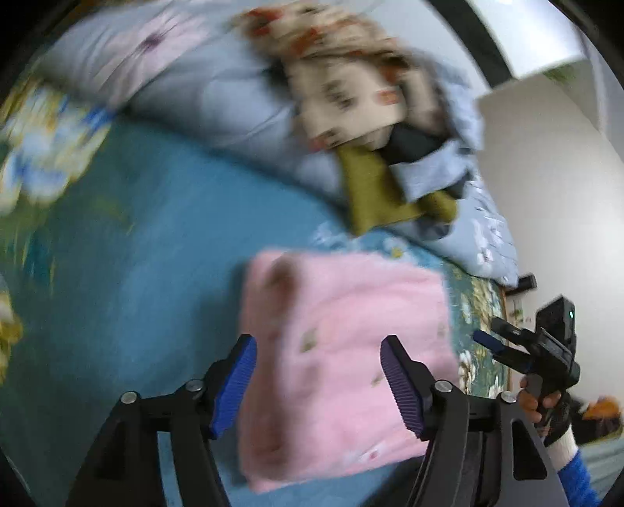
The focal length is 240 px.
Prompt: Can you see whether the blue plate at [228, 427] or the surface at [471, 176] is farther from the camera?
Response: Not in view

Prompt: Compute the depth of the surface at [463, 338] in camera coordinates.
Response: About 472 millimetres

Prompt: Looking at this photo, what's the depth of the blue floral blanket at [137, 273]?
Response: About 146 millimetres

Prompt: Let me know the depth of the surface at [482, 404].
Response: About 67 millimetres

